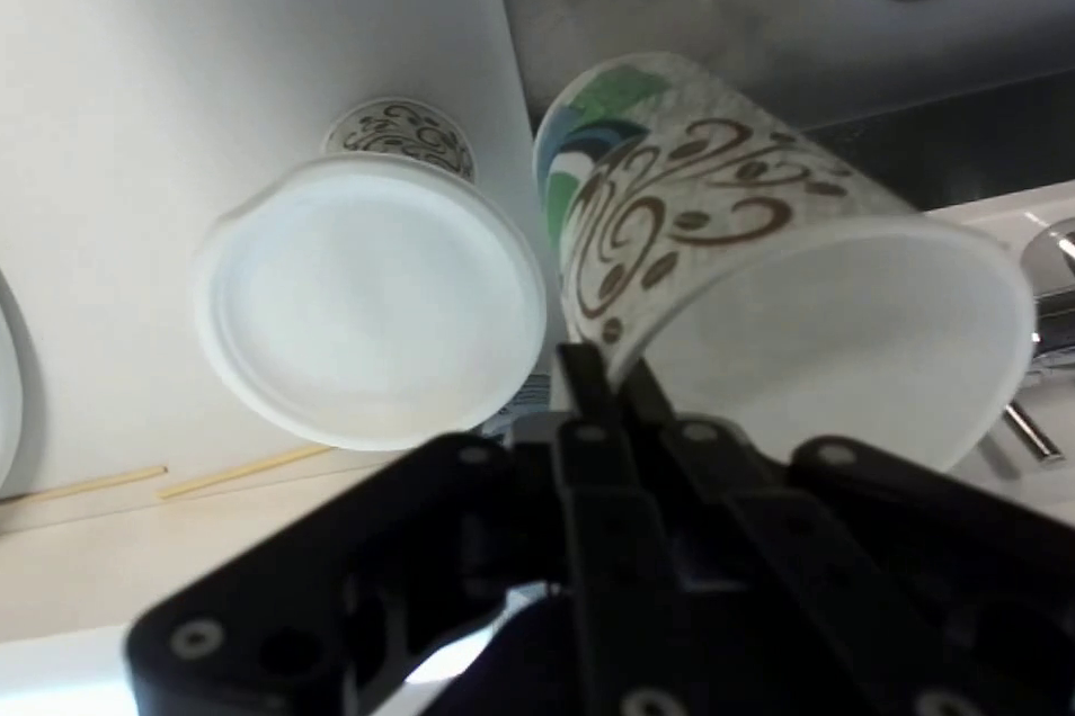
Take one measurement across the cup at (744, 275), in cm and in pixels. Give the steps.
Real size ≈ 12.8 cm
Edges: (535, 152), (993, 422)
Size in the image = √((993 - 535)² + (422 - 152)²) = 532 px
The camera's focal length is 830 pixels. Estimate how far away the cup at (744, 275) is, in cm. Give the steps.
Depth = focal length × real size / size in the image = 830 × 12.8 / 532 = 20.0 cm
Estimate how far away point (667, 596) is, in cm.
8.6
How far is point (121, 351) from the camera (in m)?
0.529
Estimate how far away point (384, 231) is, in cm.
33.7
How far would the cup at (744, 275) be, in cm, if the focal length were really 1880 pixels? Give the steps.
Depth = focal length × real size / size in the image = 1880 × 12.8 / 532 = 45.2 cm
